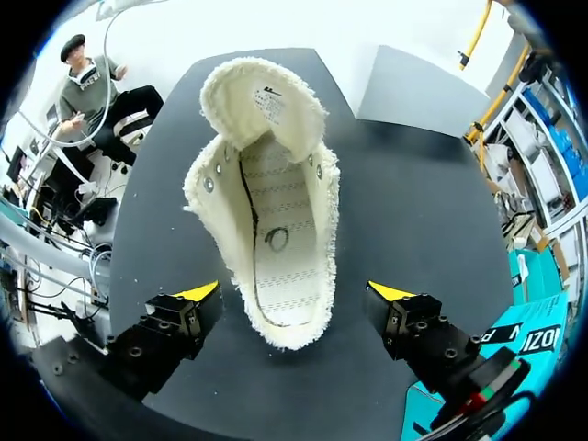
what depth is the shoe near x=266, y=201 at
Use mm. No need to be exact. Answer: Maybe 200mm.
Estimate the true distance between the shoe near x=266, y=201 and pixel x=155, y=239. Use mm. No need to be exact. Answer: The distance is about 143mm.
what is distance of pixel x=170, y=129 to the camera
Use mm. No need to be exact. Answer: I'd say 258mm.
